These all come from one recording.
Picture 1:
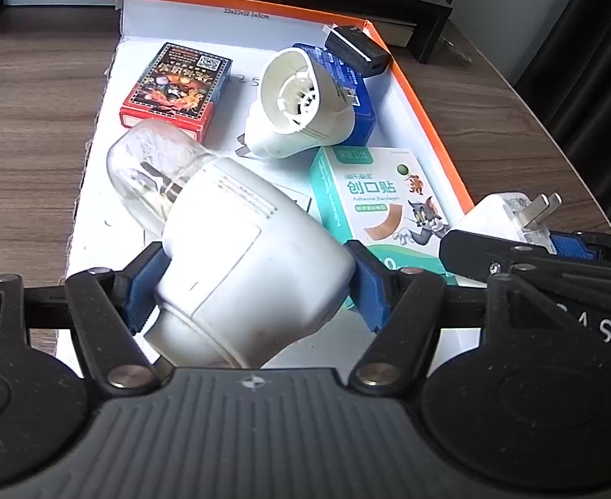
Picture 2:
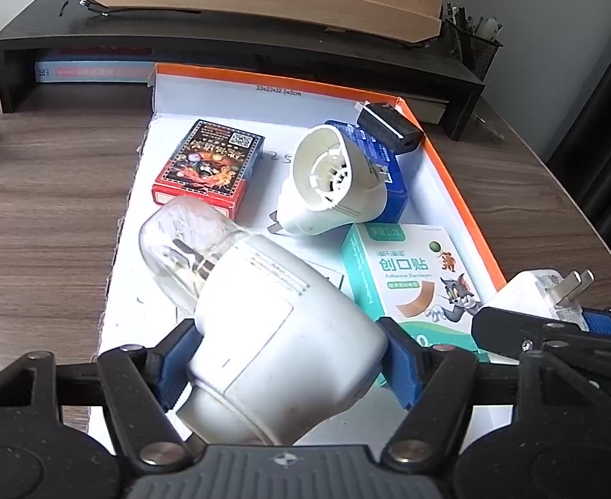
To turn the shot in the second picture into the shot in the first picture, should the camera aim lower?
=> yes
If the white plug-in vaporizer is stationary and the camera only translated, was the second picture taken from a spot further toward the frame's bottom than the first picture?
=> no
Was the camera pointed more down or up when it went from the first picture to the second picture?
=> up
